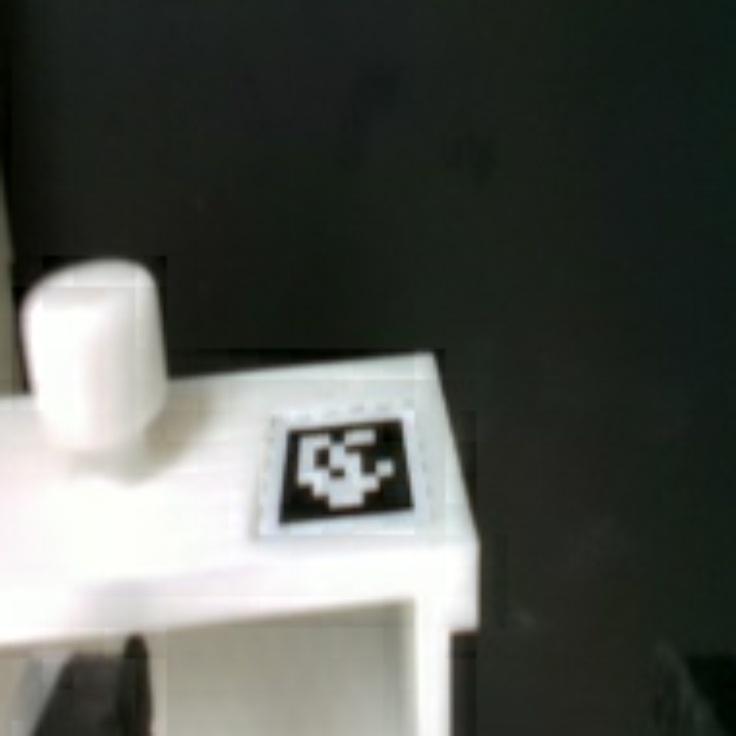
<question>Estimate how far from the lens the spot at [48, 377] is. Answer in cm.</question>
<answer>8.9</answer>
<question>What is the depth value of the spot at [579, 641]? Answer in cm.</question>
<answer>19.0</answer>
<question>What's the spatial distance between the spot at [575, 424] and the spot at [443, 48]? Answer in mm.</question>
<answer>71</answer>
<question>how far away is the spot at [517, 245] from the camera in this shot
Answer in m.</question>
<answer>0.164</answer>
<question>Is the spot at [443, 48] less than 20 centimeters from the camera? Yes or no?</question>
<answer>yes</answer>
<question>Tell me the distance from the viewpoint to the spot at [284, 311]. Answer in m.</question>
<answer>0.165</answer>
